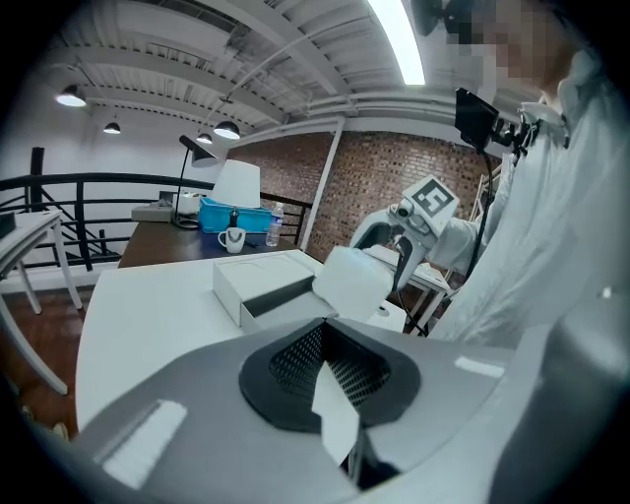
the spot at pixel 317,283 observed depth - 203 millimeters
